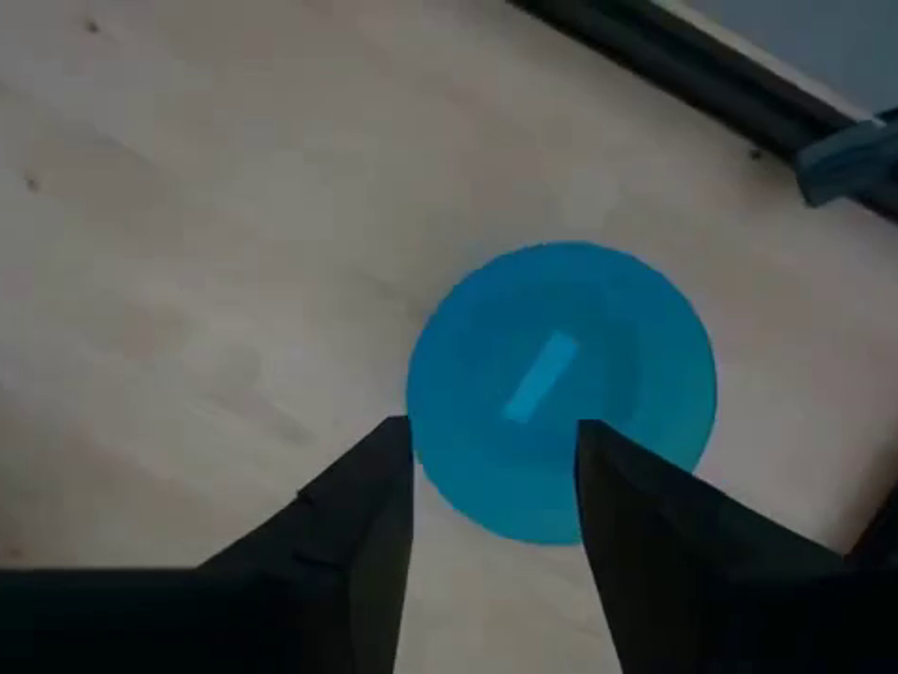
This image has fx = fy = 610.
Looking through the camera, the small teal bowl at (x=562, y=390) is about 27.6 cm away.
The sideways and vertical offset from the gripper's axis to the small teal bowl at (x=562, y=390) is 5.2 cm right and 6.3 cm down.
